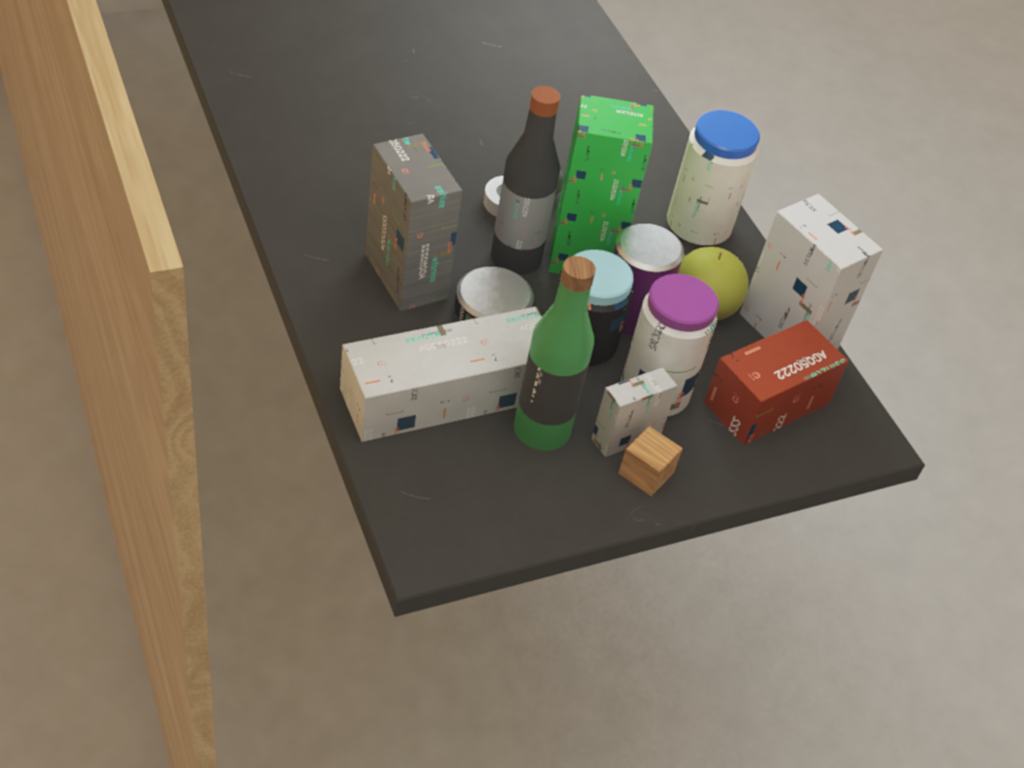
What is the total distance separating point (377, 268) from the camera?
152.5 cm

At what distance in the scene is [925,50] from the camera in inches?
124.95

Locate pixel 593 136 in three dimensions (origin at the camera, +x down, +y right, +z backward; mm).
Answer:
(-258, 85, -1421)

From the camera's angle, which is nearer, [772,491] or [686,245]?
[772,491]

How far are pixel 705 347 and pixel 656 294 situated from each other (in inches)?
3.03

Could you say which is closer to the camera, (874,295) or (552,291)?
(552,291)

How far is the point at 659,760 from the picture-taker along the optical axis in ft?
6.19

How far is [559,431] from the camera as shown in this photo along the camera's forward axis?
1.38m

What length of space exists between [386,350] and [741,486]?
388mm

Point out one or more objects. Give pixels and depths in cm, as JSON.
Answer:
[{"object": "cube", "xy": [650, 461], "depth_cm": 134.8}, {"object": "box", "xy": [775, 381], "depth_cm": 140.1}]

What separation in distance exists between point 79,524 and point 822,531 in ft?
3.79

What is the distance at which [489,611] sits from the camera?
2.01m

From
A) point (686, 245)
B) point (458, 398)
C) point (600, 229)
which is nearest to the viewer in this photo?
point (458, 398)

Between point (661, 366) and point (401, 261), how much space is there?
11.82 inches

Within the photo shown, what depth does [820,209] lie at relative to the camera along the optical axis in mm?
1460

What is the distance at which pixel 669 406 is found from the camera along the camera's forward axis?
138.9 cm

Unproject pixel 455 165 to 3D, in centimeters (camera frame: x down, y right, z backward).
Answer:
(-26.9, -6.9, -167.4)

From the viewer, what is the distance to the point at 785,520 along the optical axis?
2.20m
